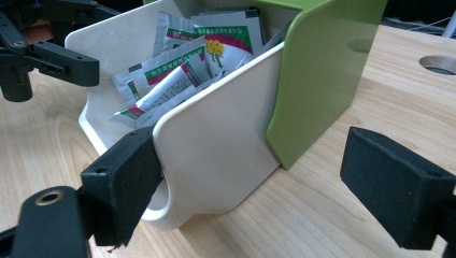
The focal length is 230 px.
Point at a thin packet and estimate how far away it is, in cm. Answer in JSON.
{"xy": [176, 33], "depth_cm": 19.3}
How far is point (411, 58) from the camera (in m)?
0.309
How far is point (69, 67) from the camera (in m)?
0.163
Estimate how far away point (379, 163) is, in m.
0.076
